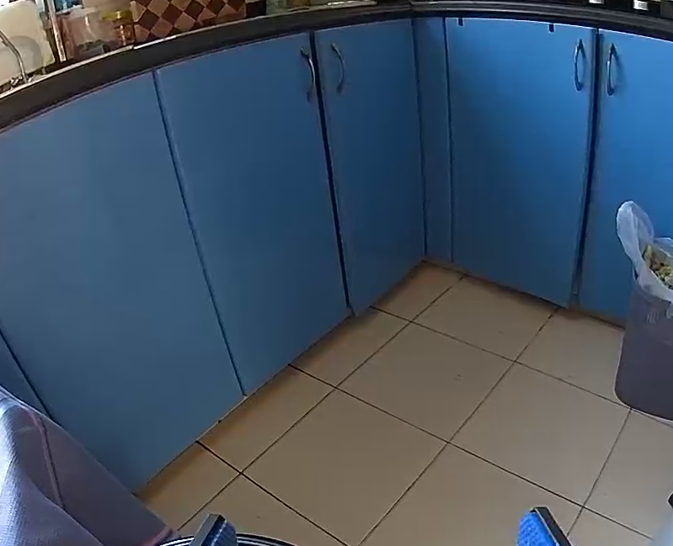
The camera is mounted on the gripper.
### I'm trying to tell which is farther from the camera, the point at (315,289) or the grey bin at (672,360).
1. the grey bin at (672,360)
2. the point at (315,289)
2

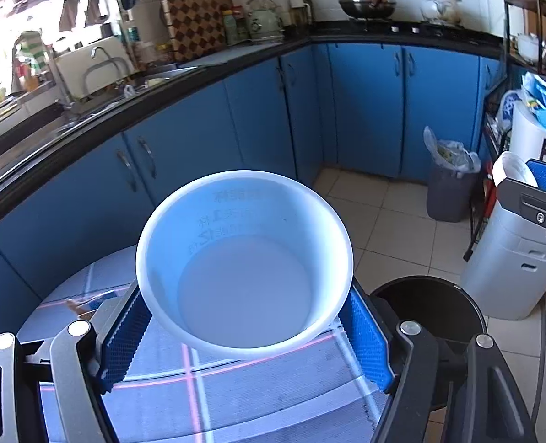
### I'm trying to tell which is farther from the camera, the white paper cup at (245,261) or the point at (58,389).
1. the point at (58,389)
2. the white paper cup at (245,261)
2

